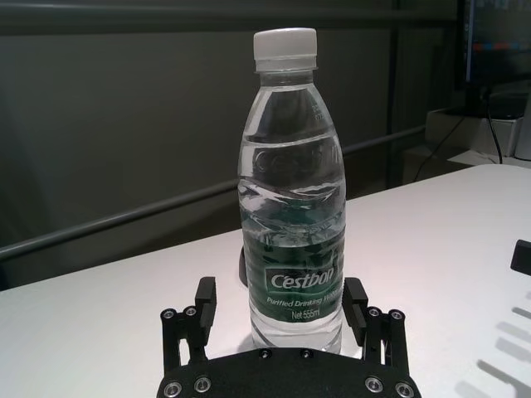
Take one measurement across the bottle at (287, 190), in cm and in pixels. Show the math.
Real size ≈ 5.7 cm
Endpoints: (238, 190), (344, 190)
Size in pixels = 344 - 238 = 106 px
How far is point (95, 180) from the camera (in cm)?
68.9
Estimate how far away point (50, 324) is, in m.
0.29
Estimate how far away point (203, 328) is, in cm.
13.7
